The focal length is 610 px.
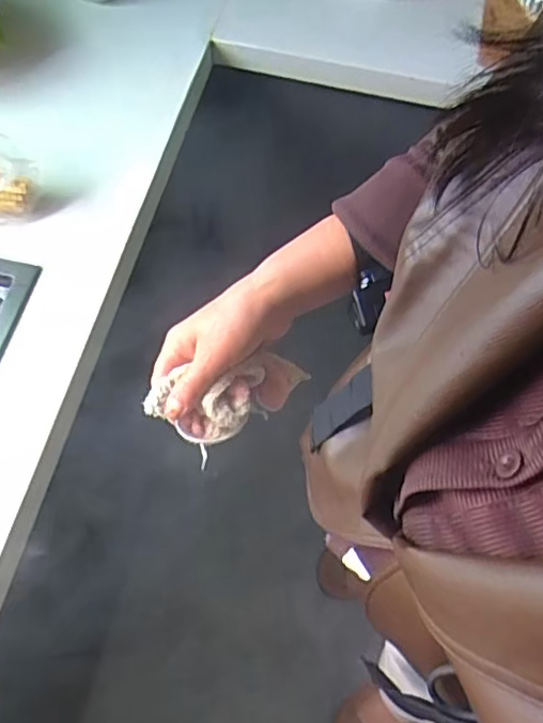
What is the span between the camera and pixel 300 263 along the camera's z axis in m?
0.470

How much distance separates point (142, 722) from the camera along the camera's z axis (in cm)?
118.6

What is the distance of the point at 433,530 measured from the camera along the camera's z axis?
266mm

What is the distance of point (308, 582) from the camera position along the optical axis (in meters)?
1.327

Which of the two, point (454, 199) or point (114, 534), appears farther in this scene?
point (114, 534)

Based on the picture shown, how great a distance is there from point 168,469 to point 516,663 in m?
1.090

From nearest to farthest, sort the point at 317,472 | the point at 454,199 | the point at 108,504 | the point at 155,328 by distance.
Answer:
the point at 454,199, the point at 317,472, the point at 155,328, the point at 108,504

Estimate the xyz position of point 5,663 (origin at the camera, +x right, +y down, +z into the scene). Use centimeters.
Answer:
(-46.1, 52.5, 113.9)

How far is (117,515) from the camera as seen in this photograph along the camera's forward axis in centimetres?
123.1

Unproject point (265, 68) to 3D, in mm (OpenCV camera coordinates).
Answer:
(-9, -450, 921)

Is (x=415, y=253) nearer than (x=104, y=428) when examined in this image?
Yes

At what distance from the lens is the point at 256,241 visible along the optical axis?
3.335ft

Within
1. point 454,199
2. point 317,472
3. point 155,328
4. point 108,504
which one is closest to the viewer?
point 454,199

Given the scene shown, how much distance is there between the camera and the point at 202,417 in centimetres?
51.1

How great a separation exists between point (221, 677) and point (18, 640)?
38.4 cm

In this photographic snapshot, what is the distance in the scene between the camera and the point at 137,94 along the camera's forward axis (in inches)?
40.04

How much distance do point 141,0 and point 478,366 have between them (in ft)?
2.916

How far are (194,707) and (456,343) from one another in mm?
1204

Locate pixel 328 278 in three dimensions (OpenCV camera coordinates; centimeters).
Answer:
(4.5, -6.6, 47.7)

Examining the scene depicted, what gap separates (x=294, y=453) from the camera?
4.336 feet

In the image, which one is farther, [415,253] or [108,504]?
[108,504]

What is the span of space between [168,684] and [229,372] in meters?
0.957

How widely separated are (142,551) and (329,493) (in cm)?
90.1
